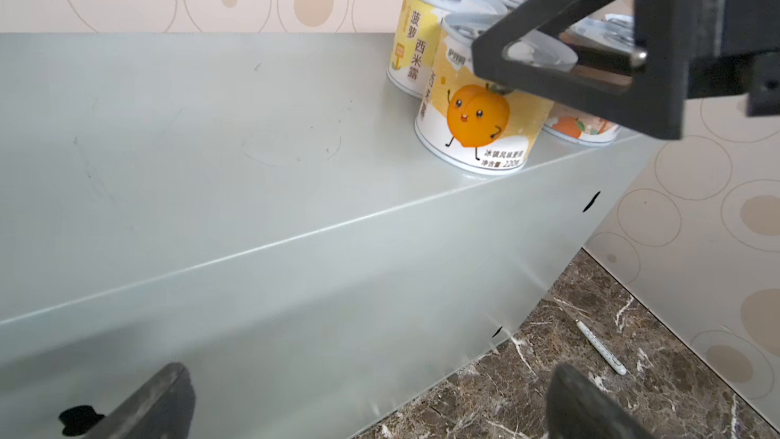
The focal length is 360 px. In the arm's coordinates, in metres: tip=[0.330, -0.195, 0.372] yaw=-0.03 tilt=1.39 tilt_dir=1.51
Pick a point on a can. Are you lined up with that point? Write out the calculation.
Can: at (477, 122)
Going straight down, the gripper lands at: (356, 414)
Error right in the picture ~ 0.059 m
Error up in the picture ~ 0.127 m
Picture right, in the arm's axes = (cos(yaw), sin(yaw)) = (cos(-0.03), sin(-0.03)) = (1.000, -0.030)
Picture up, in the arm's axes = (-sin(yaw), cos(yaw)) = (0.030, 1.000)
Move = error right * picture right + error up * picture up = 0.059 * (1.000, -0.030) + 0.127 * (0.030, 1.000) = (0.063, 0.125) m
Goal = tip + move = (0.330, -0.195) + (0.063, 0.125) = (0.393, -0.070) m
Distance to move = sqrt(0.063**2 + 0.125**2) = 0.140 m
Lined up (within 0.02 m)? 0.140 >= 0.02, so no
